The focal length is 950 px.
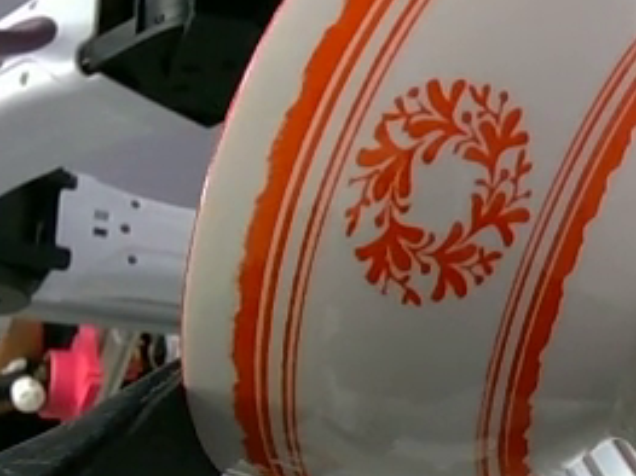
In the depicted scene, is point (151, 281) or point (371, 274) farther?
point (151, 281)

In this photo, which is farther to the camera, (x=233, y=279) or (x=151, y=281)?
(x=151, y=281)

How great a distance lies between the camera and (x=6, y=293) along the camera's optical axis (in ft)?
1.729

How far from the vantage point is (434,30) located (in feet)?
0.377

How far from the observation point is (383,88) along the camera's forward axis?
4.48 inches

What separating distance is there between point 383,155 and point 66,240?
453 millimetres

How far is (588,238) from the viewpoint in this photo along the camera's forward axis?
11.8cm

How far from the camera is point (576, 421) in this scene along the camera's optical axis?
13.0cm

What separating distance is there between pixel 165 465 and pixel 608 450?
1.759 ft

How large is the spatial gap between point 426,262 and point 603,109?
0.100ft

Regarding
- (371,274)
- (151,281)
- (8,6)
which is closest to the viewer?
(371,274)

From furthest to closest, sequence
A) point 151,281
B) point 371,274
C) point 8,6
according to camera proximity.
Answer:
point 8,6 → point 151,281 → point 371,274

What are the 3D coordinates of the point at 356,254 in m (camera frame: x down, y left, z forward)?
(0.002, -0.005, 0.116)

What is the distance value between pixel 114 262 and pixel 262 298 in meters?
0.454

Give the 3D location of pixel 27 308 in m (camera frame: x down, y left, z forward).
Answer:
(0.040, 0.163, 0.578)

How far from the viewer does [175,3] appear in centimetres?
33.1

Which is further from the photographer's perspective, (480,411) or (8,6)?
(8,6)

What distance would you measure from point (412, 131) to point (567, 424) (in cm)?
4.8

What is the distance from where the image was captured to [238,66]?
34.0cm

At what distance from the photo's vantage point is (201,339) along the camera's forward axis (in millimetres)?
126

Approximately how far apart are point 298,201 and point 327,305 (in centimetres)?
1.3

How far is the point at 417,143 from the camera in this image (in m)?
0.113

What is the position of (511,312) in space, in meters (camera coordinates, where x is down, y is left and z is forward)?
(0.009, -0.024, 0.118)
